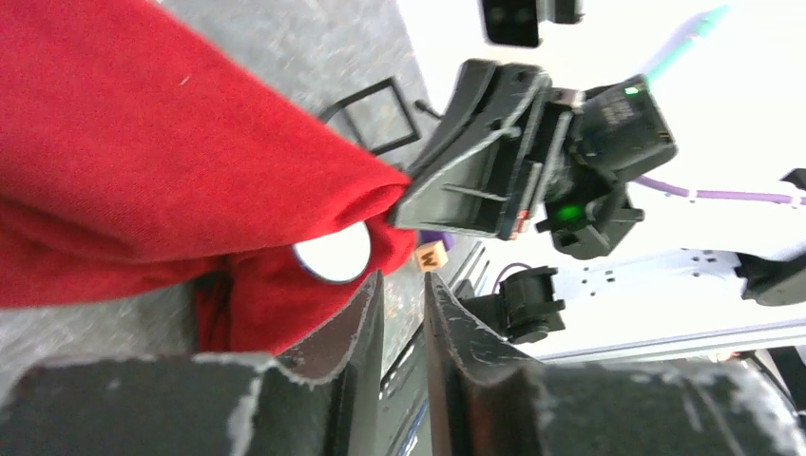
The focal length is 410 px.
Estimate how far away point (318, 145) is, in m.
0.180
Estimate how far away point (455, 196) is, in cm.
22.8
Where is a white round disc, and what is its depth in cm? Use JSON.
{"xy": [334, 256], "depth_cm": 18.2}
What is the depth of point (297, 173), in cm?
17.5
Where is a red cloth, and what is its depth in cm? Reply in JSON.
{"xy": [172, 175], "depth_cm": 16.6}
